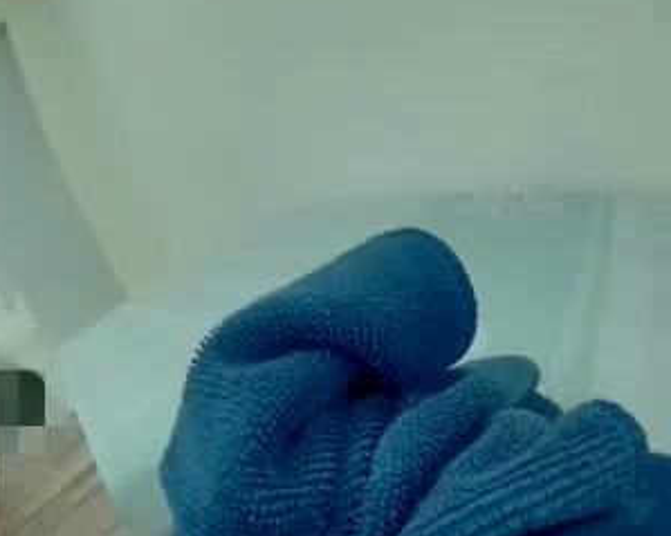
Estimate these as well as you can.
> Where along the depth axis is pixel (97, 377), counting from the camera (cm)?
38.0
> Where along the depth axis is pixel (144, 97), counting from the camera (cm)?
103.0
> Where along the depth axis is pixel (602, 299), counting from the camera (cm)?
21.9
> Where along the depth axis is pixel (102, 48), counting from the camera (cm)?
104.2
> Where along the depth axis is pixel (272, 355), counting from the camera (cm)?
7.1
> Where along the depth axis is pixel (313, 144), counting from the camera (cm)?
74.0
